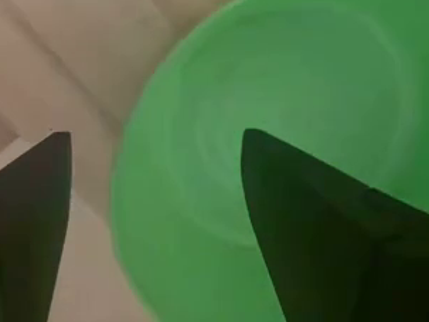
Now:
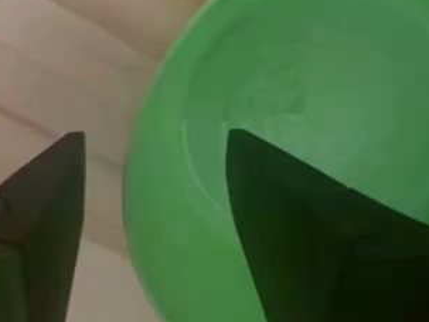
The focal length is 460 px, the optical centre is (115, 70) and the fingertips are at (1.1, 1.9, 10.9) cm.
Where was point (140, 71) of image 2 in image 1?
[157, 35]
